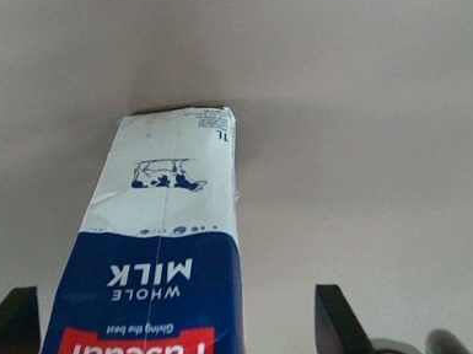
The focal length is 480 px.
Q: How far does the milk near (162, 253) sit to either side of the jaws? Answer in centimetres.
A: Left 0.6 centimeters.
